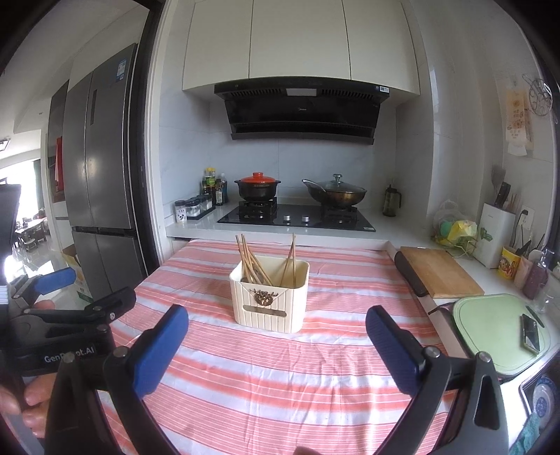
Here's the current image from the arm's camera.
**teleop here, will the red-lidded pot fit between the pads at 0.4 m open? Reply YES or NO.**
YES

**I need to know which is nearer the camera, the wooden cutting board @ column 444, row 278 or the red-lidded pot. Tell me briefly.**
Going with the wooden cutting board.

